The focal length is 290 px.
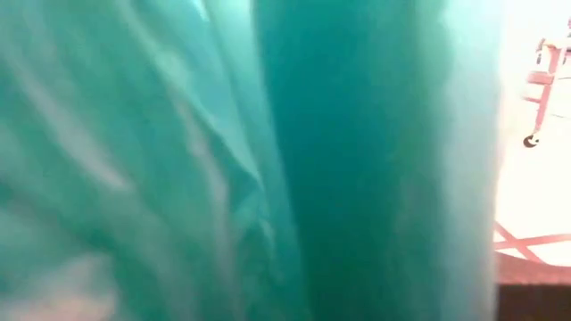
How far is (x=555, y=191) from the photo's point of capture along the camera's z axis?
2184 millimetres

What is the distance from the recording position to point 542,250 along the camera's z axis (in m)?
1.696

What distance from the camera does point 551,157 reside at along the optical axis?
2.623 metres
